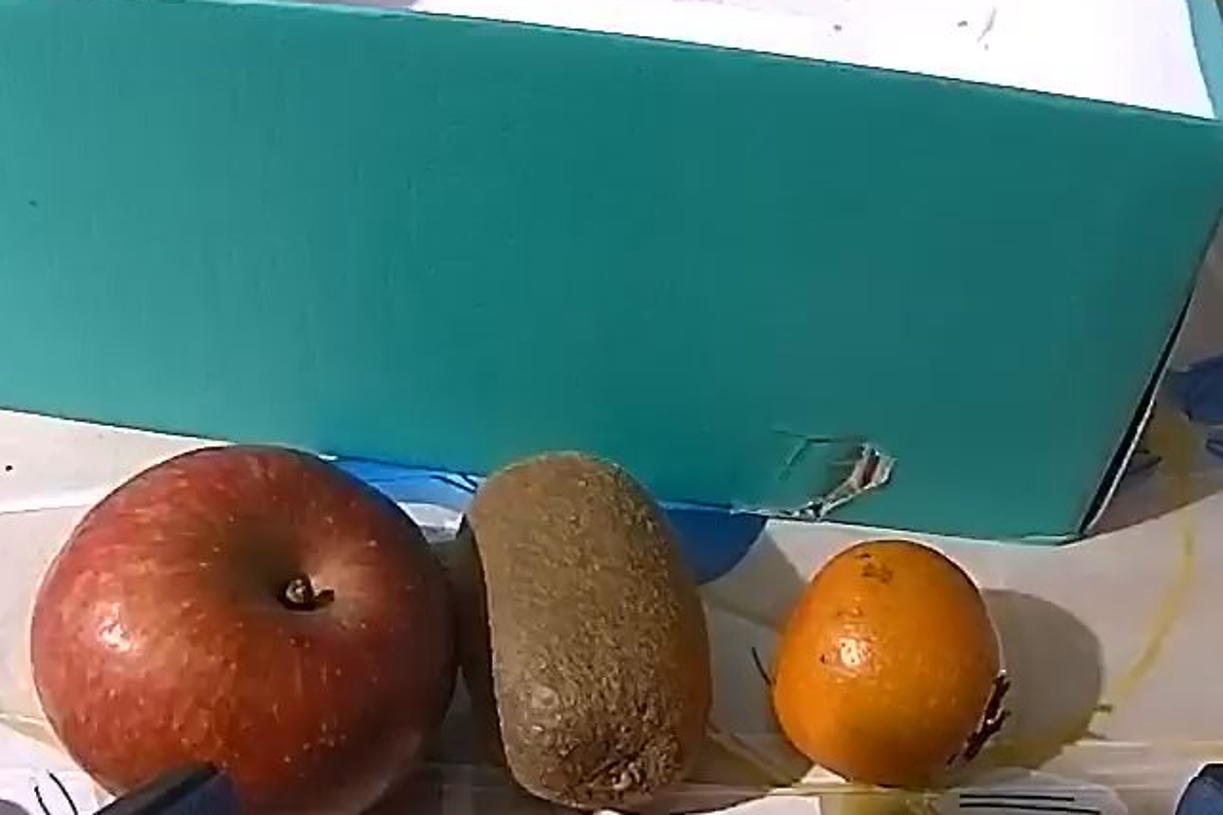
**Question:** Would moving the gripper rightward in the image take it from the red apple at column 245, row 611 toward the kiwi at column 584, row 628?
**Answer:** yes

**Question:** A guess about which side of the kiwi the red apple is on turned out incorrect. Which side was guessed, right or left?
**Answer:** right

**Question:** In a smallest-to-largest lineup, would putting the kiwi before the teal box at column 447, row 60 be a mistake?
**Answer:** no

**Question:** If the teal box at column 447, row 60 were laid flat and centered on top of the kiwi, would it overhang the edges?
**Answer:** yes

